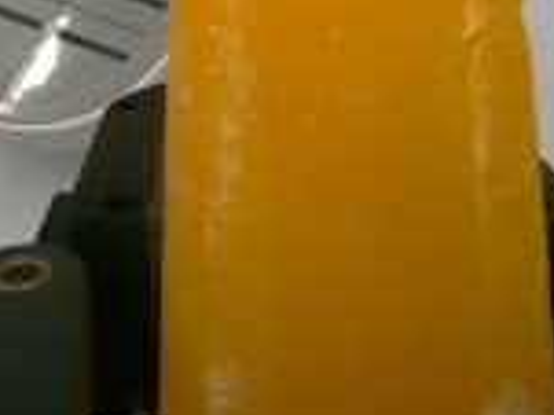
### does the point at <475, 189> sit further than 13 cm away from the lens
No

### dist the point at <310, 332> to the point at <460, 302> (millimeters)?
14 mm

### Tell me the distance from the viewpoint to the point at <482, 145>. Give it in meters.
0.075 m

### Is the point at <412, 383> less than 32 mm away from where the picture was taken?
No

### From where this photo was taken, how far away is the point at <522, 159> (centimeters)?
7.5 cm

